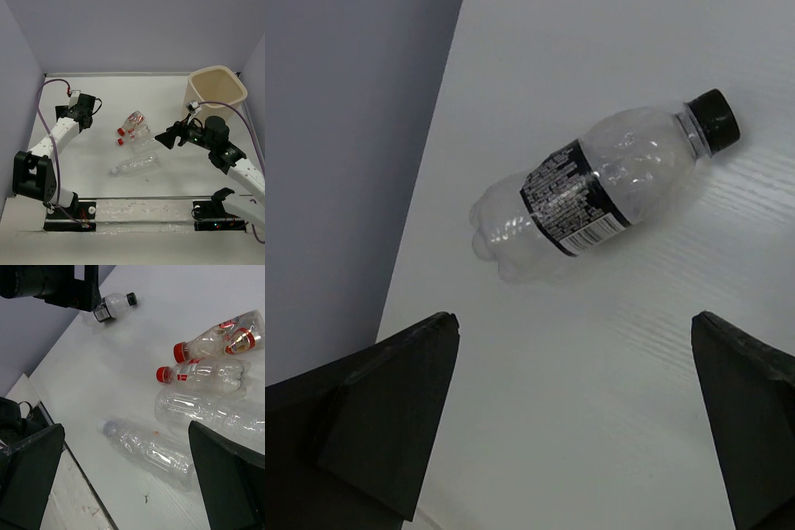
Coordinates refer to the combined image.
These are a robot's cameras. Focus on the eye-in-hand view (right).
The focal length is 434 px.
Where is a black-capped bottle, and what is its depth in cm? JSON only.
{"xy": [587, 193], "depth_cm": 22.4}
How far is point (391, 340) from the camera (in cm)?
11.2
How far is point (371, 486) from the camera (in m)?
0.09
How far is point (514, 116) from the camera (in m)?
0.31
